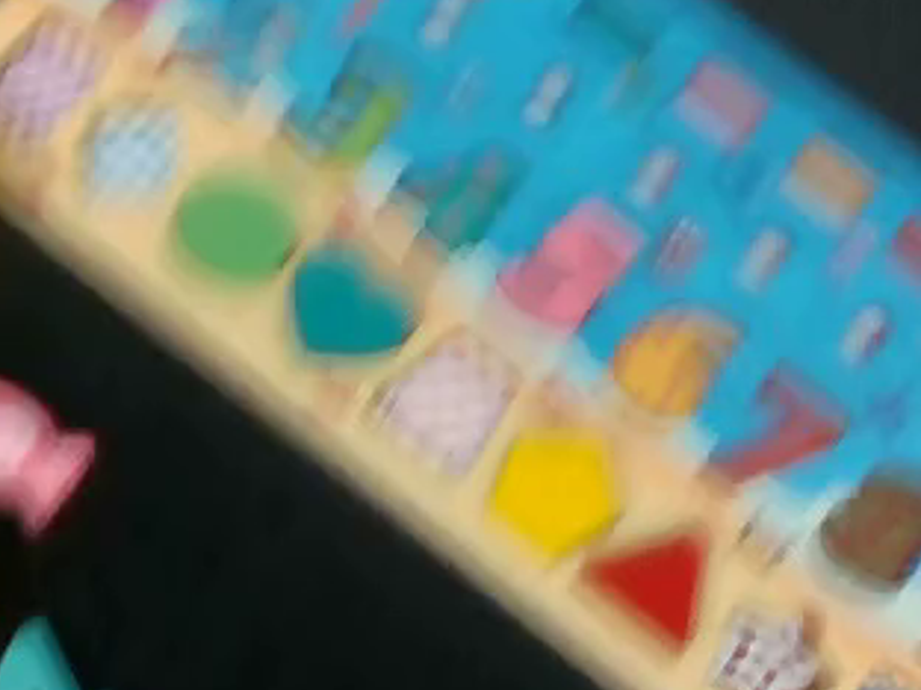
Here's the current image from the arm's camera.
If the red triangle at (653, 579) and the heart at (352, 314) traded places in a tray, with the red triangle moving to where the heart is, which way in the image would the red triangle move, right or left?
Left.
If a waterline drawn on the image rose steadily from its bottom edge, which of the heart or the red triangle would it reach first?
The red triangle.
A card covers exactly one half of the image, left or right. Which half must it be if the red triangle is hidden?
Right.
